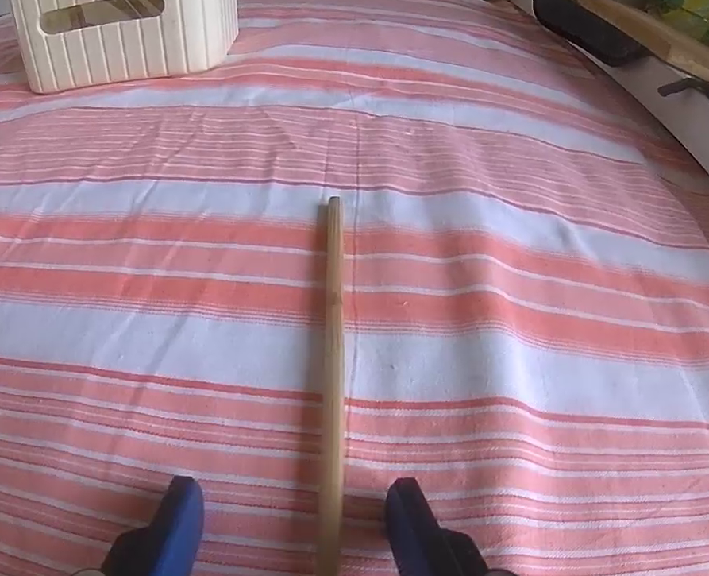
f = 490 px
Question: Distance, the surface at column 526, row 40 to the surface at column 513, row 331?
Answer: 0.457 meters

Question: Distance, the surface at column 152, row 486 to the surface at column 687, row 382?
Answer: 0.193 meters

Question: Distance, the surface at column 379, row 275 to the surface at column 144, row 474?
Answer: 0.105 meters

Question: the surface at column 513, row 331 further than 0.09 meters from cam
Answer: Yep

